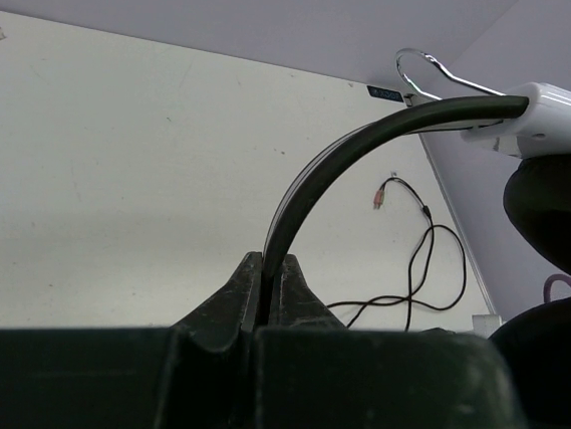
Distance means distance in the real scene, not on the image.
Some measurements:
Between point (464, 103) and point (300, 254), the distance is 21 in.
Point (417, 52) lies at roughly 34 in from the camera.
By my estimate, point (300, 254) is 25 in from the camera.
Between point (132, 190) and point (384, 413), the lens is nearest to point (384, 413).
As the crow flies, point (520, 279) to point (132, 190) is 29 in.
